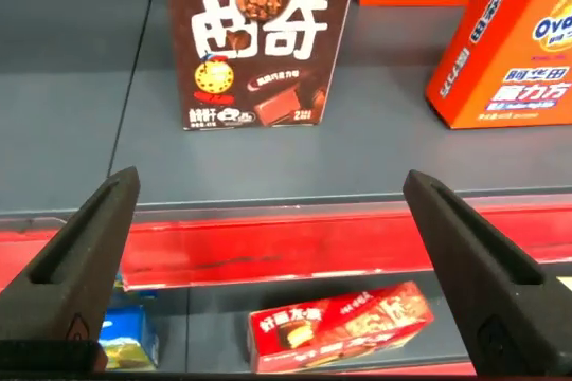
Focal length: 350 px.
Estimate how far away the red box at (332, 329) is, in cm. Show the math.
Physical span ≈ 23.8 cm
Edges: (250, 346), (430, 311)
Span in the image = √((430 - 250)² + (346 - 311)²) = 183 px
Distance from the camera = focal length · physical span / span in the image = 350 · 23.8 / 183 = 45.5 cm
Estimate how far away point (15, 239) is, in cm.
17.7
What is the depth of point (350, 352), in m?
0.46
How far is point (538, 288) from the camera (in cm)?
7.5
